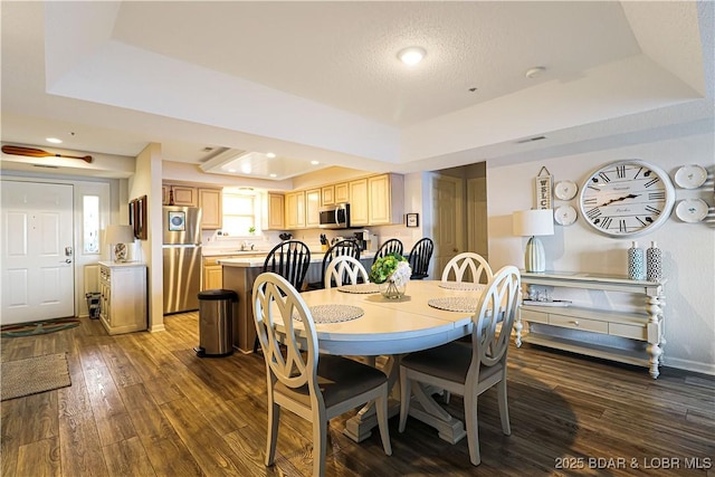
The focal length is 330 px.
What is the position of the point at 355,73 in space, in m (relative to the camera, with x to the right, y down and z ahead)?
(-0.01, -1.33, 2.70)

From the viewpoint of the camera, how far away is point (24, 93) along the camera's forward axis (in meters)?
2.14

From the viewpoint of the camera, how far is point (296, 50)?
237cm

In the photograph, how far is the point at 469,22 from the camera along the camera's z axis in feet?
6.75

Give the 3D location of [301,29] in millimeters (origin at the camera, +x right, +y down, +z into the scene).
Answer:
(-356, -1320, 2115)

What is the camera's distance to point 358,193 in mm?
5406

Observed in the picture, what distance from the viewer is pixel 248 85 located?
2.88 m

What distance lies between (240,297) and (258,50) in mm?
2263

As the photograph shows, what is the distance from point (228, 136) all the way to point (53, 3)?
4.92 feet

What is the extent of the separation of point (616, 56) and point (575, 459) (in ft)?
8.99

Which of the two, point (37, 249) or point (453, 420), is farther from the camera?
point (37, 249)

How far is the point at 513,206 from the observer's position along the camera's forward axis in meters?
3.94

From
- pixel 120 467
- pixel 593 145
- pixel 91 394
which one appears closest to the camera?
pixel 120 467

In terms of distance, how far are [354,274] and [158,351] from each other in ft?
7.61

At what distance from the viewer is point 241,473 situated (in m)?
1.67

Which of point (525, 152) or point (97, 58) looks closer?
point (97, 58)

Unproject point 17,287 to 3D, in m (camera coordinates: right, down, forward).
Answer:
(-4.71, 0.68, 4.63)

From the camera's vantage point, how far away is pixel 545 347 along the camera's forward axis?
3.44m

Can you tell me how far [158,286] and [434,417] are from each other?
12.5 ft

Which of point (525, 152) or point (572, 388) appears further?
point (525, 152)

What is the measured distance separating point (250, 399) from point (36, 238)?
4614 mm

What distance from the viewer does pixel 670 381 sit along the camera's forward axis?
8.71 ft

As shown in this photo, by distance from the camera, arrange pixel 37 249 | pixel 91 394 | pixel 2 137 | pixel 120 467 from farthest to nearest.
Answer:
pixel 37 249 → pixel 2 137 → pixel 91 394 → pixel 120 467
